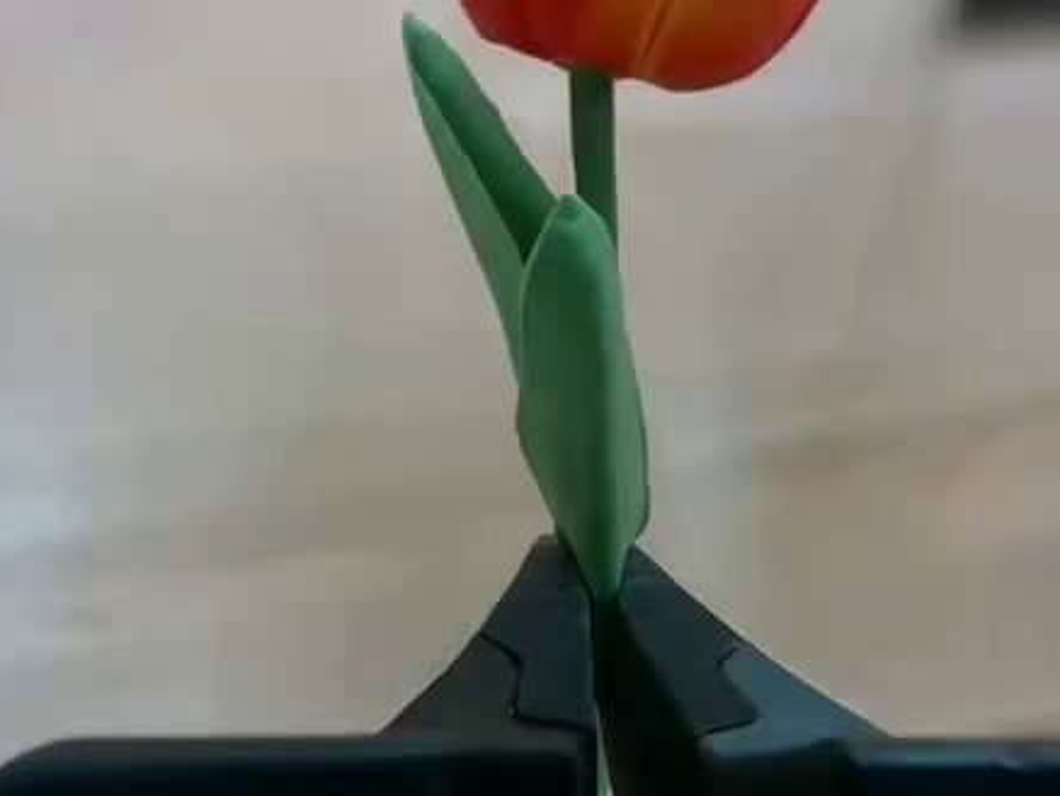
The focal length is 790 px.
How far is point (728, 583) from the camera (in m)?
0.15
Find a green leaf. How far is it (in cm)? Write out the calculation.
Location: (580, 404)
Edge pixels: (551, 215), (606, 599)
Size in the image = sqrt((606 - 551)^2 + (599 - 215)^2) = 388 px
True size: about 4.3 cm
Distance = focal length * true size / size in the image = 790 * 4.3 / 388 = 8.8 cm
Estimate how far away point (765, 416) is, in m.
0.15
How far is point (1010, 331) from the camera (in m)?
0.16
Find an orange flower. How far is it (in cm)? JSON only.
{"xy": [677, 44], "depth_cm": 8.4}
